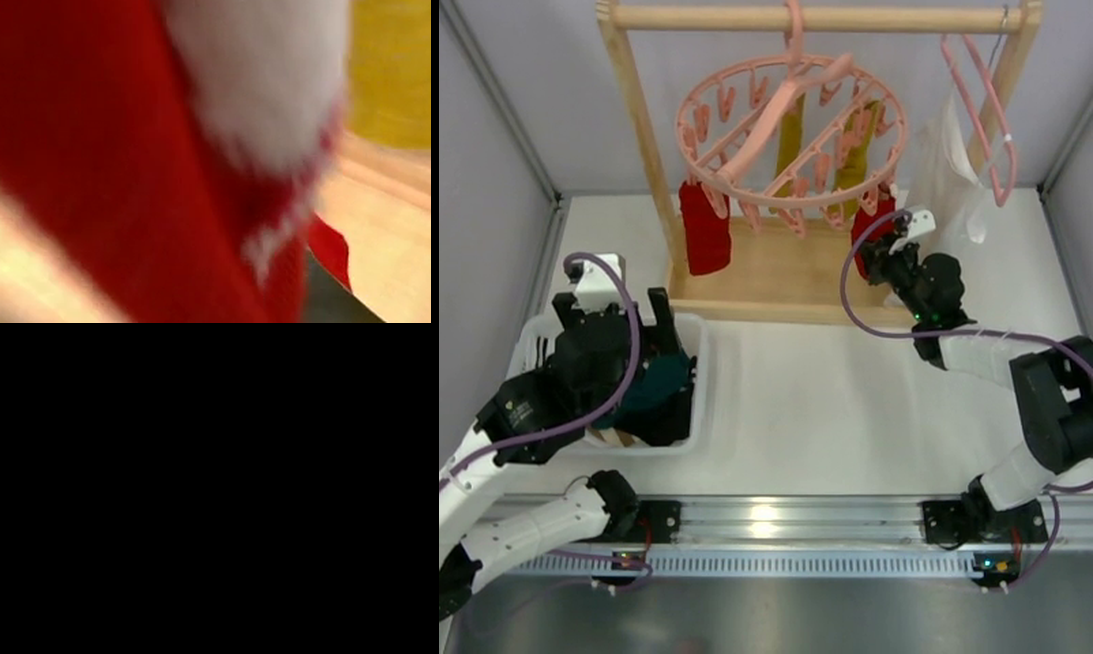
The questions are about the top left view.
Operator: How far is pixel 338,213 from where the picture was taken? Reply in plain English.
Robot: The distance from the camera to pixel 338,213 is 0.371 m.
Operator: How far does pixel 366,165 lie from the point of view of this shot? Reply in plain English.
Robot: The depth of pixel 366,165 is 0.365 m.
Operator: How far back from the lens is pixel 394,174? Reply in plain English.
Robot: The depth of pixel 394,174 is 0.352 m.
